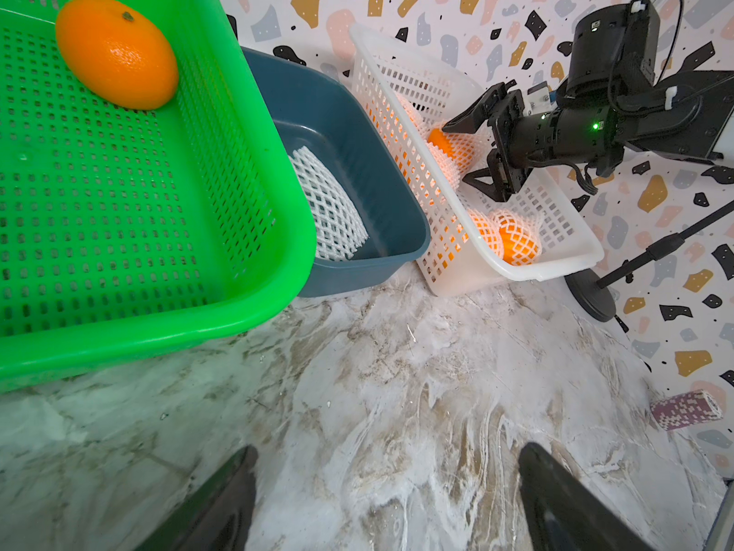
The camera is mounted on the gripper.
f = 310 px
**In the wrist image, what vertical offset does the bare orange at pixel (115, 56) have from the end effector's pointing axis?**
Up by 12.8 centimeters.

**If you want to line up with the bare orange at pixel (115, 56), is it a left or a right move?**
Left.

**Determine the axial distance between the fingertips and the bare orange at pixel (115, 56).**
21.7 centimeters.

